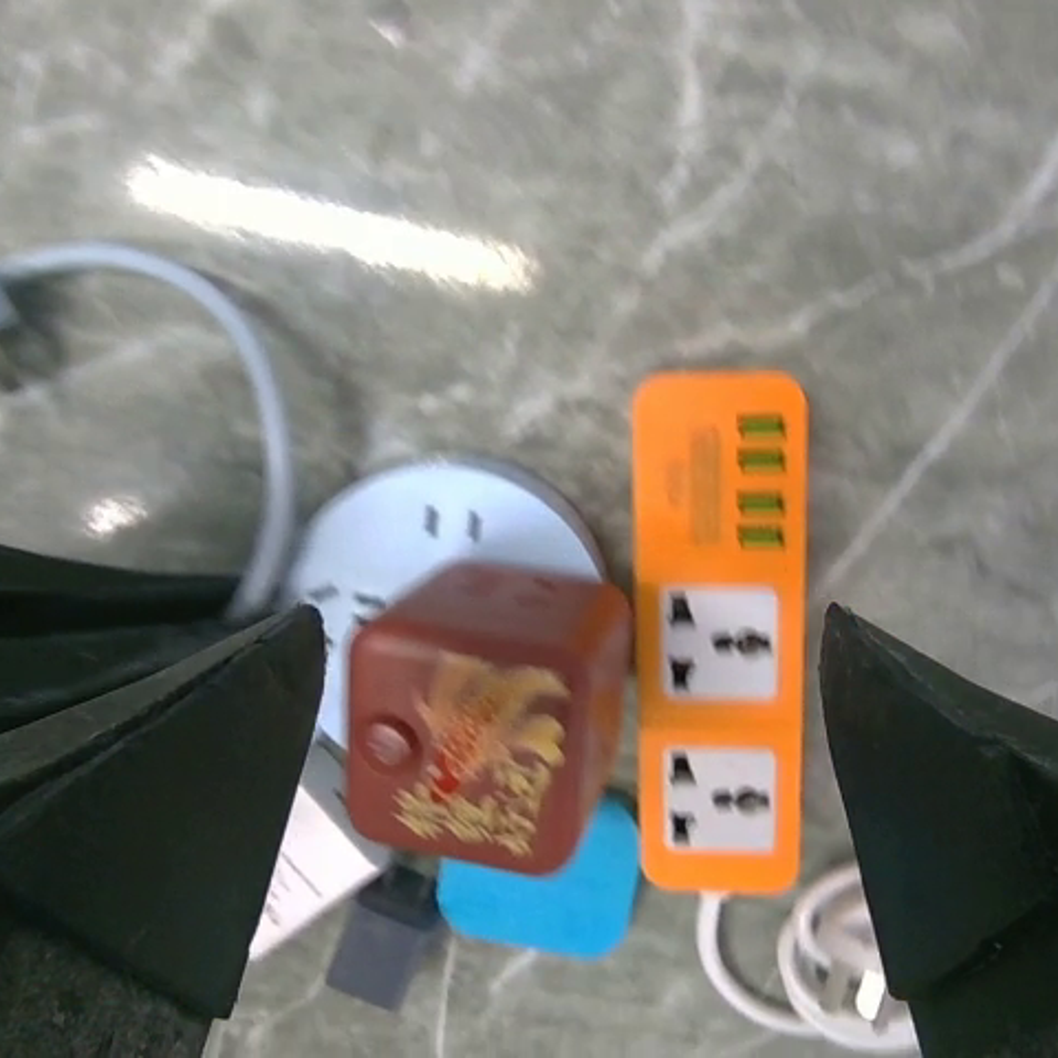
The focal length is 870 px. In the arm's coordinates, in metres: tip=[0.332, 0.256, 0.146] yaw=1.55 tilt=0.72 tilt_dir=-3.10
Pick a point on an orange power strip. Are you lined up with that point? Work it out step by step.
Orange power strip: at (717, 642)
Going straight down, the gripper lands at: (607, 517)
Error right in the image ~ 0.034 m
Error up in the image ~ -0.031 m
Image right, in the arm's axes = (cos(yaw), sin(yaw)) = (cos(1.55), sin(1.55)) = (0.021, 1.000)
Image up, in the arm's axes = (-sin(yaw), cos(yaw)) = (-1.000, 0.021)
Move = error right * image right + error up * image up = 0.034 * (0.021, 1.000) + (-0.031) * (-1.000, 0.021) = (0.032, 0.033) m
Target = tip + move = (0.332, 0.256) + (0.032, 0.033) = (0.364, 0.289) m
Distance to move = sqrt(0.032**2 + 0.033**2) = 0.046 m
Lined up (within 0.02 m)? 0.046 >= 0.02, so no
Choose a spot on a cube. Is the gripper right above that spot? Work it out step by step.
Cube: at (483, 737)
Going straight down, the gripper lands at: (607, 517)
Error right in the image ~ -0.021 m
Error up in the image ~ -0.033 m
Image right, in the arm's axes = (cos(yaw), sin(yaw)) = (cos(1.55), sin(1.55)) = (0.021, 1.000)
Image up, in the arm's axes = (-sin(yaw), cos(yaw)) = (-1.000, 0.021)
Move = error right * image right + error up * image up = -0.021 * (0.021, 1.000) + (-0.033) * (-1.000, 0.021) = (0.033, -0.022) m
Target = tip + move = (0.332, 0.256) + (0.033, -0.022) = (0.365, 0.234) m
Distance to move = sqrt(0.033**2 + (-0.022)**2) = 0.040 m
Lined up (within 0.02 m)? 0.040 >= 0.02, so no
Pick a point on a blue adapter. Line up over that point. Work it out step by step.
Blue adapter: at (538, 904)
Going straight down, the gripper lands at: (607, 517)
Error right in the image ~ -0.021 m
Error up in the image ~ -0.127 m
Image right, in the arm's axes = (cos(yaw), sin(yaw)) = (cos(1.55), sin(1.55)) = (0.021, 1.000)
Image up, in the arm's axes = (-sin(yaw), cos(yaw)) = (-1.000, 0.021)
Move = error right * image right + error up * image up = -0.021 * (0.021, 1.000) + (-0.127) * (-1.000, 0.021) = (0.127, -0.024) m
Target = tip + move = (0.332, 0.256) + (0.127, -0.024) = (0.459, 0.232) m
Distance to move = sqrt(0.127**2 + (-0.024)**2) = 0.129 m
Lined up before the move (within 0.02 m)? 0.129 >= 0.02, so no
